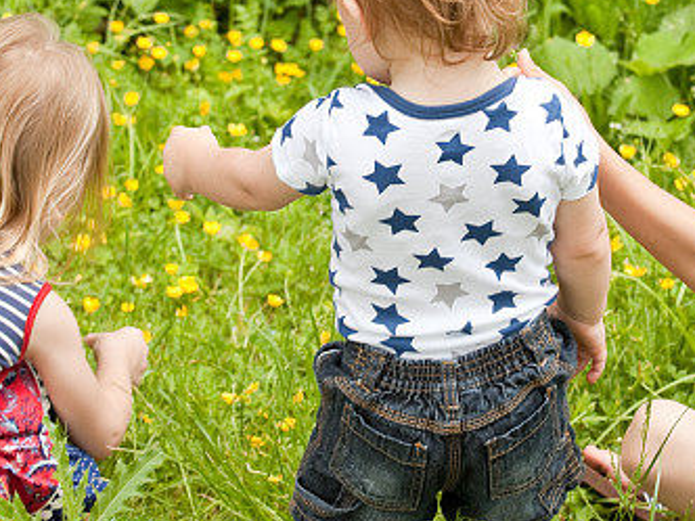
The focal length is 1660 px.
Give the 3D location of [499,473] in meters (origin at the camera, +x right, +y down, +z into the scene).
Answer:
(0.19, 0.27, 2.10)

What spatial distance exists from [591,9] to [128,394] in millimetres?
1553

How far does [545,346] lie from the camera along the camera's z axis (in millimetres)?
2094

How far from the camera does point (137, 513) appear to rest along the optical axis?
267 cm

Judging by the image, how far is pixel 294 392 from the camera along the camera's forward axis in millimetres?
2834

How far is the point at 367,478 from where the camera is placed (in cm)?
210

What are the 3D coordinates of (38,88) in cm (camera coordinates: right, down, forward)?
(-44, -25, 240)

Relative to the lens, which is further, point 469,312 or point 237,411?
point 237,411

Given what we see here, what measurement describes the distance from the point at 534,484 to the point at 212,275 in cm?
126

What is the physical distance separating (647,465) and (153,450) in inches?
30.4

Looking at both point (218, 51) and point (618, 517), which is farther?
point (218, 51)

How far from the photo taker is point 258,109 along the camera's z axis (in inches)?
141

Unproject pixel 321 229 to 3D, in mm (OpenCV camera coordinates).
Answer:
(-51, -62, 3262)

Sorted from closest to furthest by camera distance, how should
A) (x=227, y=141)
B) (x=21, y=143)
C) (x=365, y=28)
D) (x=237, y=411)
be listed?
(x=365, y=28) < (x=21, y=143) < (x=237, y=411) < (x=227, y=141)

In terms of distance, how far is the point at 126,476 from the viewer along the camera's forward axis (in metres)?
2.59

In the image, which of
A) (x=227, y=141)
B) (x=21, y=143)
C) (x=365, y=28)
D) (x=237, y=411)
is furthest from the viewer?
(x=227, y=141)

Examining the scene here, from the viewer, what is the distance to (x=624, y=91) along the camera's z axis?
11.6ft

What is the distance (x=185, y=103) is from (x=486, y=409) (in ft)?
5.58

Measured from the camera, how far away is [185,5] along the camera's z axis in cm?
393

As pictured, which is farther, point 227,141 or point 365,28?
point 227,141

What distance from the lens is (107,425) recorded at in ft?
8.53

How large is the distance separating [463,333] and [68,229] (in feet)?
2.76

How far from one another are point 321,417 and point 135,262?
1.15 m
